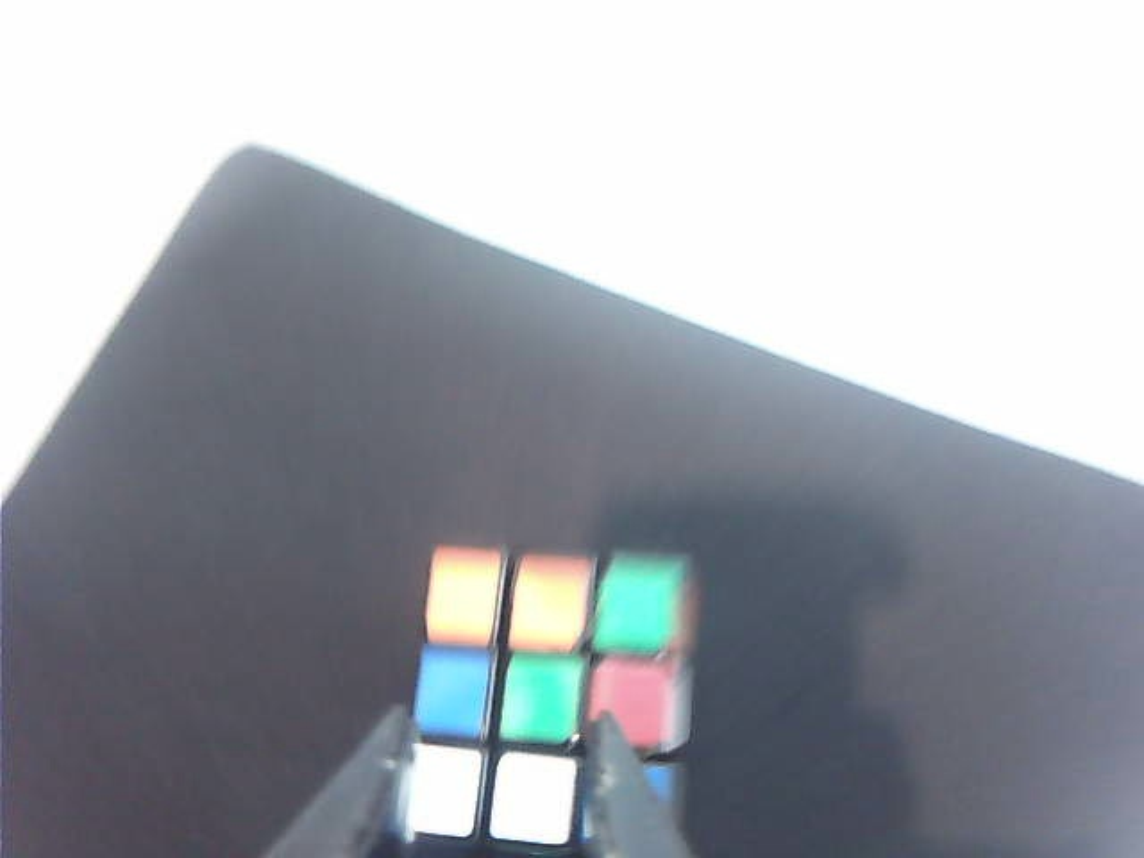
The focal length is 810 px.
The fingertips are 13.6cm off the table.
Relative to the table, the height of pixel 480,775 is 5.9cm.
